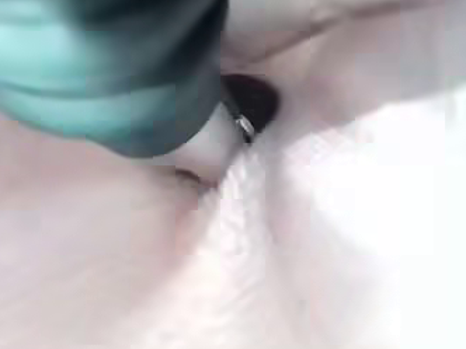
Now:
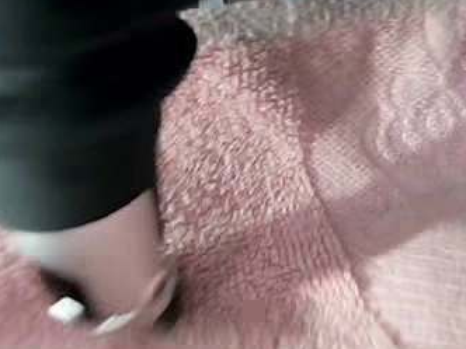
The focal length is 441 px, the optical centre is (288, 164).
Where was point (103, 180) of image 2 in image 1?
on the gripper
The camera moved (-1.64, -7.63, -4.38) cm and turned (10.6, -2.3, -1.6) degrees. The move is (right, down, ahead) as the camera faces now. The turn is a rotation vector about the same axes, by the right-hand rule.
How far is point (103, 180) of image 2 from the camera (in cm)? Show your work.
Same point in image 1: it moves with the camera, so can't triangulate
Depth by eye ~ 6.5 cm
